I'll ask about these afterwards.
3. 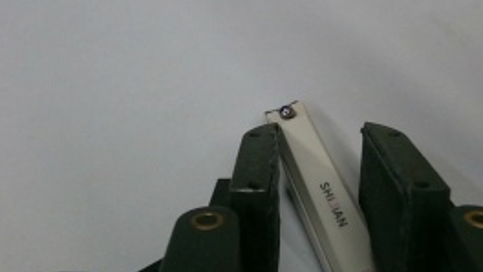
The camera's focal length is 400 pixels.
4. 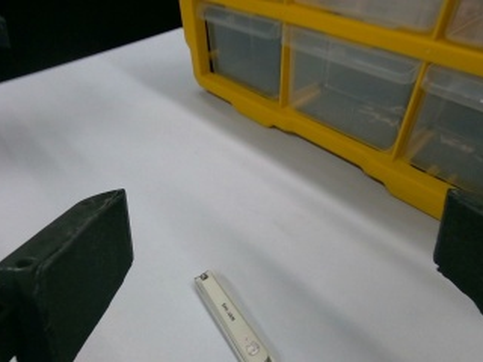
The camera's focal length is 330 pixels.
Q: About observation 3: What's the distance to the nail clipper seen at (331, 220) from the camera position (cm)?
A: 8.3 centimeters.
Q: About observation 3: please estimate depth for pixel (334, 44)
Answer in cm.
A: 13.0 centimeters.
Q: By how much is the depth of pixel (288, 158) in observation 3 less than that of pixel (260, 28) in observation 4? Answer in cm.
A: 19.6 centimeters.
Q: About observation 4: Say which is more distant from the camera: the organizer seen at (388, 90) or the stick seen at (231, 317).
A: The organizer.
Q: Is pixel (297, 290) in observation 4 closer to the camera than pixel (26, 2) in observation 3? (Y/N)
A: N.
